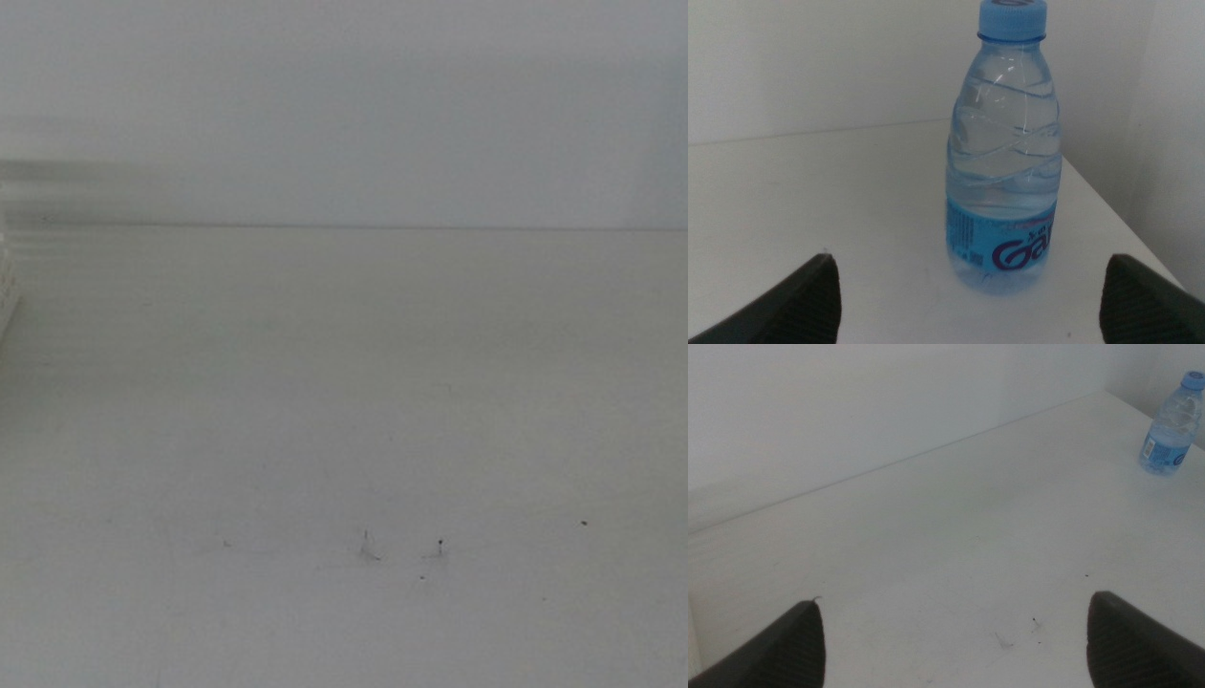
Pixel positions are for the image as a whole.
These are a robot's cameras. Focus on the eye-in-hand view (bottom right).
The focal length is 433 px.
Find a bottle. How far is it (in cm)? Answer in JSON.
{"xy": [1172, 426], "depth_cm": 63.5}
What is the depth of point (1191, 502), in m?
0.662
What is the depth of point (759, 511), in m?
0.669
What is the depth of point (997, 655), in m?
0.497
